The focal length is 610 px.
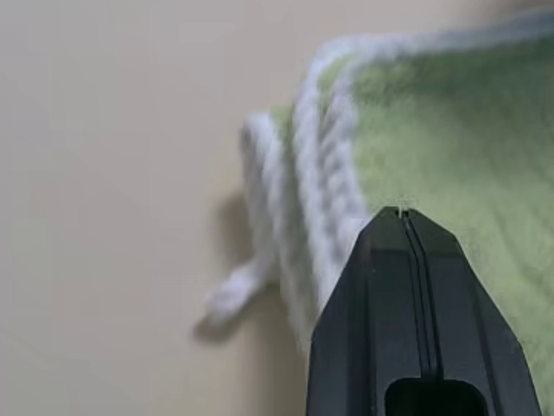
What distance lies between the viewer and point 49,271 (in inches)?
8.93

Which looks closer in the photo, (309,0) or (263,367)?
(263,367)

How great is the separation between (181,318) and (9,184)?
99mm

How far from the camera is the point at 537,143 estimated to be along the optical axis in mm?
197

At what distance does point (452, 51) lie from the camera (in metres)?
0.205

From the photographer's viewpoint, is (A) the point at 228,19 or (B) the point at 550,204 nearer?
(B) the point at 550,204

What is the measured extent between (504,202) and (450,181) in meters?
0.019

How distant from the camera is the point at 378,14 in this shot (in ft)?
0.926

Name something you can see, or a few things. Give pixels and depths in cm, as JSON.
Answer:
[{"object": "white edging", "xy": [314, 195], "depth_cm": 19.2}]

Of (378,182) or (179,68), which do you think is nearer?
(378,182)

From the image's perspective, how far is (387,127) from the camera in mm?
204

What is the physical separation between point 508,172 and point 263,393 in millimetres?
106

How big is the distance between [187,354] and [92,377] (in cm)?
3.1

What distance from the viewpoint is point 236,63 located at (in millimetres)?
275

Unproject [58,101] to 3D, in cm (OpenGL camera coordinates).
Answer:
(-9.4, 4.7, -27.5)

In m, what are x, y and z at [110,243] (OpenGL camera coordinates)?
(-0.060, -0.013, -0.230)

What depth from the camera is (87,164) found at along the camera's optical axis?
25.4 cm

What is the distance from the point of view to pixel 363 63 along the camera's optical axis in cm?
20.1
